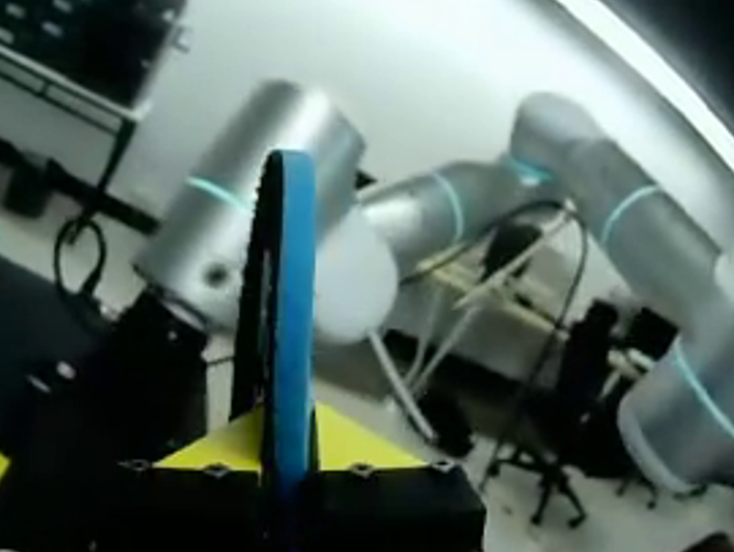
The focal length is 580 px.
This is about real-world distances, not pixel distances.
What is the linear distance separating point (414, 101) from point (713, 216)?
2.860 metres

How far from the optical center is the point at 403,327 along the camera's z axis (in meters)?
3.765

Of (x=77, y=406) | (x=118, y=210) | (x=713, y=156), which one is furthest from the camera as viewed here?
(x=713, y=156)

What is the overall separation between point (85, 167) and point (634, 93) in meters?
3.585

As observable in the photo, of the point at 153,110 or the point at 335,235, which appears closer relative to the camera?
the point at 335,235

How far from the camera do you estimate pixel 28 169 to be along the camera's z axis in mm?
2464

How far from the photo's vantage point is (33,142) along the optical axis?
2776 millimetres

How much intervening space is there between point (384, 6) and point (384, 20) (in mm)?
78

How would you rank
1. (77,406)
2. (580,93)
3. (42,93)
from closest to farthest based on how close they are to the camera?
1. (77,406)
2. (42,93)
3. (580,93)

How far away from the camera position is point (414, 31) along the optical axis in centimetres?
302.2

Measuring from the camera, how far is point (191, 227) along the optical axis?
363mm

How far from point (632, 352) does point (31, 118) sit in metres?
4.435

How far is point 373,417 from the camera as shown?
112.23 inches

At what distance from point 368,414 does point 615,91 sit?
8.608 ft

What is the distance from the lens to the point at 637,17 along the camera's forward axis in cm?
292.2

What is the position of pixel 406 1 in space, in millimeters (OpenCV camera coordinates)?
(252, -1519, 2950)

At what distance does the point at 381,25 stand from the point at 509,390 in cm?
275.9

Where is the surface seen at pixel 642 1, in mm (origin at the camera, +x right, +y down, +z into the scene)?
(1779, -1612, 2985)

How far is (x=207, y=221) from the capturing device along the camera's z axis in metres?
0.364

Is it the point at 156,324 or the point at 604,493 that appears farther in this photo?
the point at 604,493

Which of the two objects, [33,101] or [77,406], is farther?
[33,101]

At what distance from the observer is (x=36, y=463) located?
1.104 ft

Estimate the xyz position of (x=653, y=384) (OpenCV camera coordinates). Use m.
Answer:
(0.258, 0.104, 0.466)
